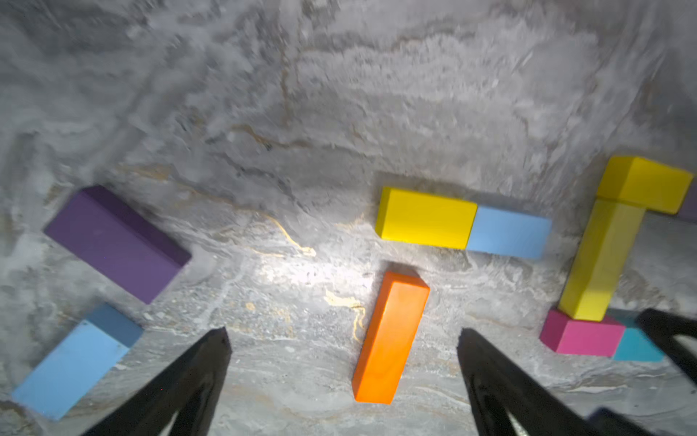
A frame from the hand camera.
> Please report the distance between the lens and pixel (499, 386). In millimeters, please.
73
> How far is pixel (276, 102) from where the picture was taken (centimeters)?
13.8
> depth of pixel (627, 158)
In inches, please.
6.8
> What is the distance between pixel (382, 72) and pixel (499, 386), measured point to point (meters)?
0.146
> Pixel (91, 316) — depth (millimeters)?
137
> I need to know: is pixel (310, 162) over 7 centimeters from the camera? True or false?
True.
